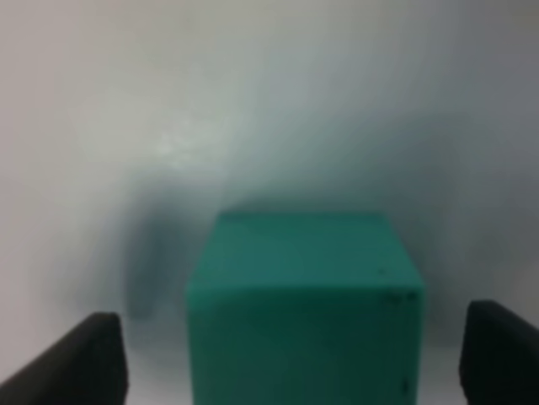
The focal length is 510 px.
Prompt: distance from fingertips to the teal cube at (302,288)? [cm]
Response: Around 4 centimetres, I'd say.

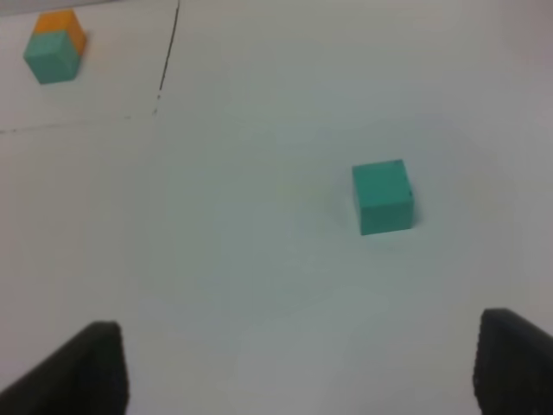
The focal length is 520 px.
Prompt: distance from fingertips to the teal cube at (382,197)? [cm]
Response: Around 29 centimetres, I'd say.

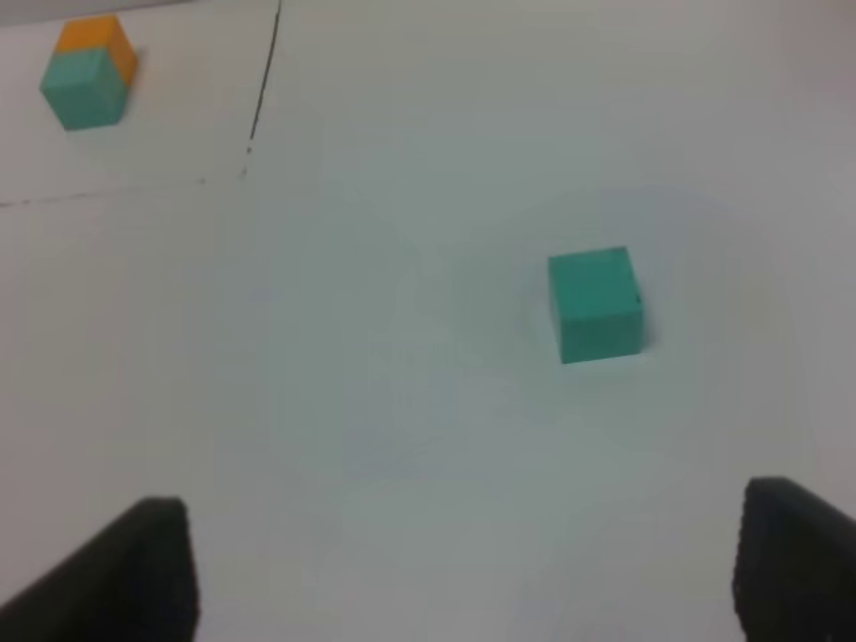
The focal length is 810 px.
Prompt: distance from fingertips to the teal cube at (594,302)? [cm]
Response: Around 29 centimetres, I'd say.

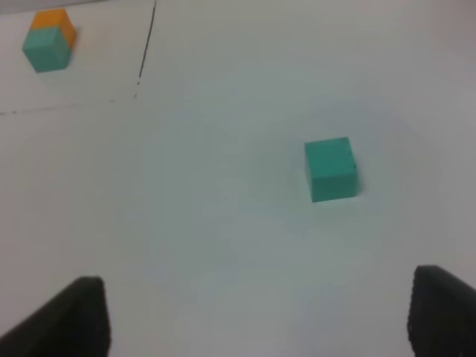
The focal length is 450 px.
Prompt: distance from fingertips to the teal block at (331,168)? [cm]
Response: Around 29 centimetres, I'd say.

